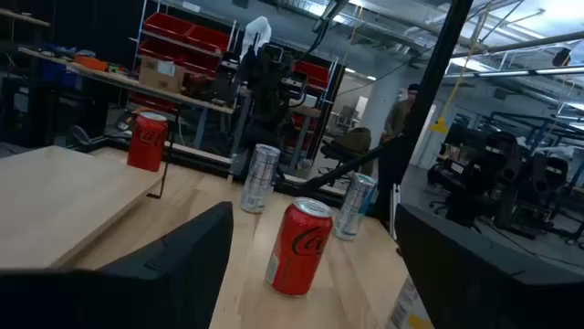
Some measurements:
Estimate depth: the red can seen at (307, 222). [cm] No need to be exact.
Roughly 36 cm.
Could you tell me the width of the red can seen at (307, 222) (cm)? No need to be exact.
Roughly 6 cm.
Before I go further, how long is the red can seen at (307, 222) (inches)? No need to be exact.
Roughly 5 in.
